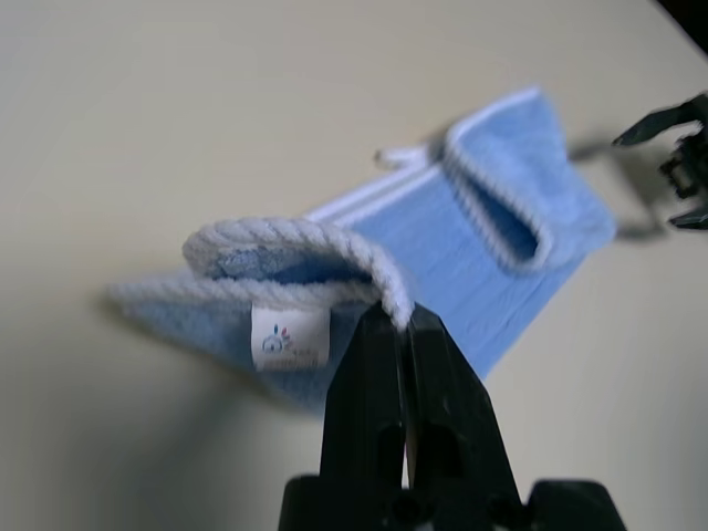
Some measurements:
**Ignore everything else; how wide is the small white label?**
0.022m.

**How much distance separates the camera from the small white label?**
0.126m.

